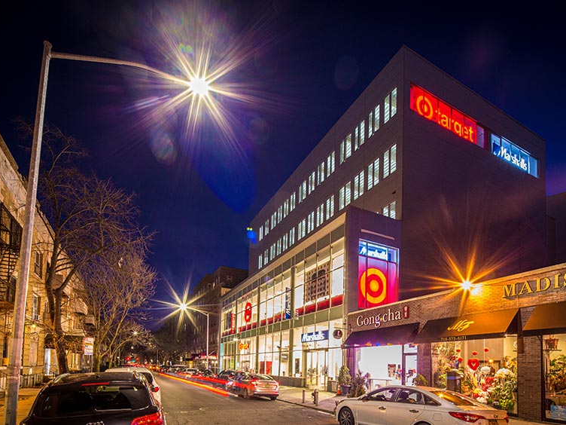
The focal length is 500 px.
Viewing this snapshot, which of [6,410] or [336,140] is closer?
[6,410]

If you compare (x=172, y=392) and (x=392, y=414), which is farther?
(x=172, y=392)

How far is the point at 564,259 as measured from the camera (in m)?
48.1

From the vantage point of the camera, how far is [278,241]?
200 ft

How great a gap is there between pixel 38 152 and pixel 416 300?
728 inches

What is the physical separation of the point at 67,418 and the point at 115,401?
76cm

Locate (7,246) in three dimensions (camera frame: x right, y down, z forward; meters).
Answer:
(-11.87, 1.48, 21.83)

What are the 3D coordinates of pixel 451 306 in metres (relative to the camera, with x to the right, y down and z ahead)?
(7.32, 4.07, 21.47)

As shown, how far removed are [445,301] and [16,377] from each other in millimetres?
17234

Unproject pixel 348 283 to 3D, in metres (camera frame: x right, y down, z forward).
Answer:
(3.99, 4.35, 30.36)

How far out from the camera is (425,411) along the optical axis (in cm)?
1164

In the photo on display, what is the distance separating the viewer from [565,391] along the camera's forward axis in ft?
51.8

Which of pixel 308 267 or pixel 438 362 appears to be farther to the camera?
pixel 308 267

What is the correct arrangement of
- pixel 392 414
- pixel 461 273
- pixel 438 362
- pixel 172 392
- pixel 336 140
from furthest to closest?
pixel 336 140
pixel 461 273
pixel 172 392
pixel 438 362
pixel 392 414

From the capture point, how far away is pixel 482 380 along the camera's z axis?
19.2 meters

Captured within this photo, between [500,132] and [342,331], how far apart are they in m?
22.8

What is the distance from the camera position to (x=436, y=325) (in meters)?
21.8

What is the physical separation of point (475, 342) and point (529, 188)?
27.1 meters

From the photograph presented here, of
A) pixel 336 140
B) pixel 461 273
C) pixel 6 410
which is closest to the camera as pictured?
pixel 6 410

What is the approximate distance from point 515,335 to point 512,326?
519 millimetres

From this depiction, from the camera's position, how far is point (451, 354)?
21.4 meters

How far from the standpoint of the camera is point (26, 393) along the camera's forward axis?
26863 millimetres

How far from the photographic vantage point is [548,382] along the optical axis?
16339mm
